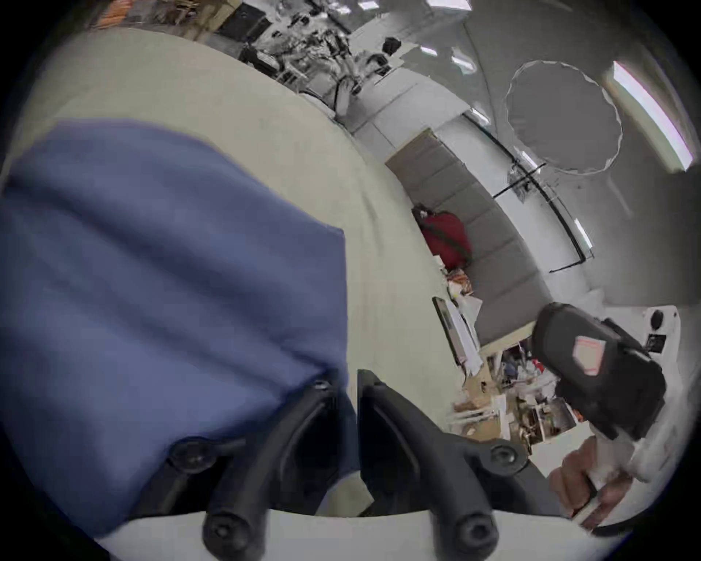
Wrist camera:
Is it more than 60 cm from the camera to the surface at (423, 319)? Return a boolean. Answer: False
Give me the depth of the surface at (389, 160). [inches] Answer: 42.9 in
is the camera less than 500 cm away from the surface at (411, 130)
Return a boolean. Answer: True
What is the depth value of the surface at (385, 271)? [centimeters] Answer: 31.1 cm
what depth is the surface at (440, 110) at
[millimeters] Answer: 1933 mm
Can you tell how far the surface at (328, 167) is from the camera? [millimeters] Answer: 352 mm
